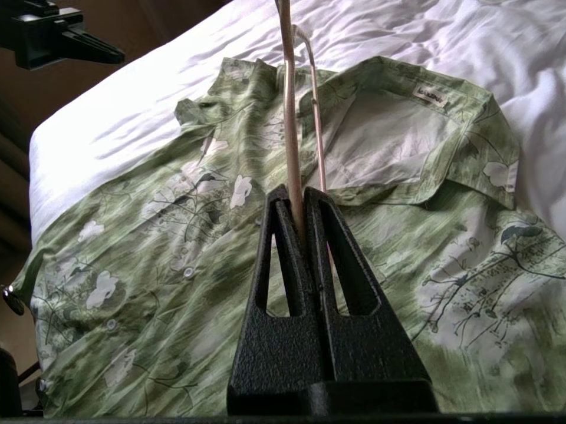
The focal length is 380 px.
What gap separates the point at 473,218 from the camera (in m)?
0.349

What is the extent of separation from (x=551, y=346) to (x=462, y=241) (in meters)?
0.102

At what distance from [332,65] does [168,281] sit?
1.341 feet

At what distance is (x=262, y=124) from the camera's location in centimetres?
57.0

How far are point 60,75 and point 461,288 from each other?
1.596 m

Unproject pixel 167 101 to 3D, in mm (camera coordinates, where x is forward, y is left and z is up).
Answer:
(698, 214, 205)

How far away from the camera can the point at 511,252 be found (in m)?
0.315

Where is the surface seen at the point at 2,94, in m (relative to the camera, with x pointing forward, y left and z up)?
(1.349, 1.026, 0.430)

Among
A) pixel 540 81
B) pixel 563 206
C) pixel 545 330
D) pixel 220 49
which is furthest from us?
pixel 220 49

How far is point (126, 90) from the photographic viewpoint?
0.755 metres

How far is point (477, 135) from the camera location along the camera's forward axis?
0.382 metres

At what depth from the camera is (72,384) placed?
0.395 m

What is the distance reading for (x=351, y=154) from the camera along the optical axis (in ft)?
1.552

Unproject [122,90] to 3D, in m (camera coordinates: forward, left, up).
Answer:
(0.759, 0.325, 0.245)

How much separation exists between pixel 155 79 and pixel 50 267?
422 millimetres

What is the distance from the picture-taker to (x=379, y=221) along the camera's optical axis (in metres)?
0.405

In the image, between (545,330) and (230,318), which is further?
(230,318)

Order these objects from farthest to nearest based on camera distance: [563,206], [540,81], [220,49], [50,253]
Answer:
[220,49], [50,253], [540,81], [563,206]

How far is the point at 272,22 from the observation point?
0.753m

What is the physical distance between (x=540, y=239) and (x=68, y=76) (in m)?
1.619

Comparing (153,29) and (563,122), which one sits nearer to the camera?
(563,122)

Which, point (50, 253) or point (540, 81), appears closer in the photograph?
point (540, 81)

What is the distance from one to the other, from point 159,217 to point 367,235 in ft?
0.913
